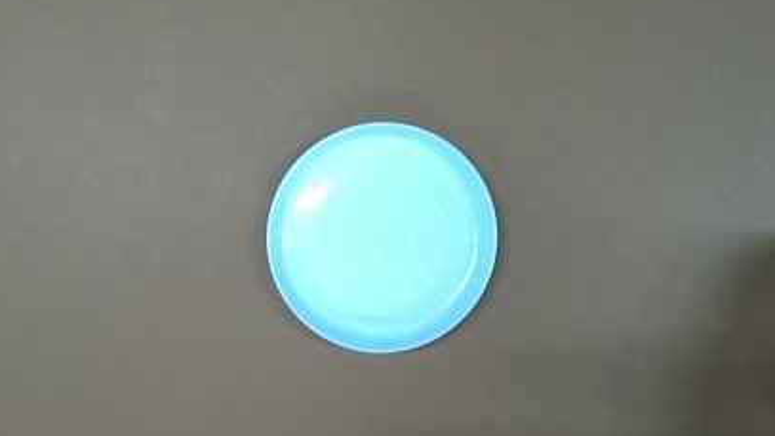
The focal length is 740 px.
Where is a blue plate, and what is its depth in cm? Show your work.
Pixel: (381, 237)
Endpoints: (382, 122), (382, 353)
Size in the image = 353 - 122 = 231 px
Physical size ≈ 18.7 cm
Distance from the camera = focal length * physical size / size in the image = 740 * 18.7 / 231 = 59.9 cm
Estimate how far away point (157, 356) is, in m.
0.644
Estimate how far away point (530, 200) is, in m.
0.601
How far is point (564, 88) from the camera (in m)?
0.590
